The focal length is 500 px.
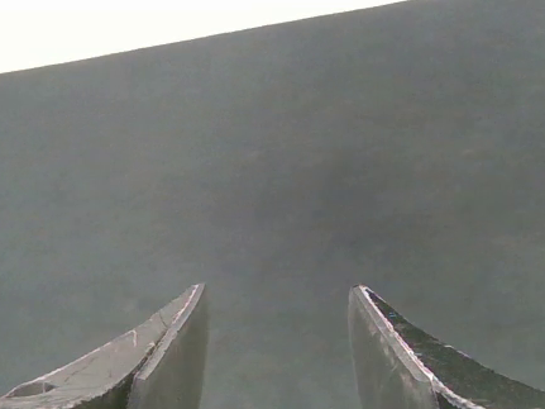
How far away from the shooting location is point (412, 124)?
18.5cm

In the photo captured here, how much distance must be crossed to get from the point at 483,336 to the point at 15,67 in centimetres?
23.4

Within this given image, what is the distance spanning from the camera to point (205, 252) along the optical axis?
225 mm

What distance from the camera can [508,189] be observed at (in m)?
0.181

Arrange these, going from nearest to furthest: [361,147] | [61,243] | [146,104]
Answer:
[361,147]
[146,104]
[61,243]

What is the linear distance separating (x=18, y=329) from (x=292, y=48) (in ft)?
0.695

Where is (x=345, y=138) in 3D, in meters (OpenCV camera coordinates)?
(0.028, -0.025, 0.194)

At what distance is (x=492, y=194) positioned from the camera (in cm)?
18.3

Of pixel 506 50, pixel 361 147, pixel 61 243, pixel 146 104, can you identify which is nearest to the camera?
pixel 506 50

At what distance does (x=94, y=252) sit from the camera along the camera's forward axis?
243 millimetres

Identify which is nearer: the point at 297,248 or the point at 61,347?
the point at 297,248

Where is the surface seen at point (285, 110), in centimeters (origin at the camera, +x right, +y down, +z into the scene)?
(0.5, -3.6, 19.8)

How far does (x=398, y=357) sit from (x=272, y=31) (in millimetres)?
141

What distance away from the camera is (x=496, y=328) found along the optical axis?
195 millimetres

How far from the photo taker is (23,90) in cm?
23.0

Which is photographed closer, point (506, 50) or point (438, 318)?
point (506, 50)

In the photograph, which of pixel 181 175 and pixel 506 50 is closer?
pixel 506 50

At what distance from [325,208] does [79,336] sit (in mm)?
153

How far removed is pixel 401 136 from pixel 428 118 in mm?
11

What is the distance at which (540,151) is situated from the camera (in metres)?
0.175

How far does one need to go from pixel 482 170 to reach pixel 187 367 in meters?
0.128

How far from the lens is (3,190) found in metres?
0.249

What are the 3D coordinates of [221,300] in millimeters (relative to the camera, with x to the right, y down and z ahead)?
(-23, 45, 229)
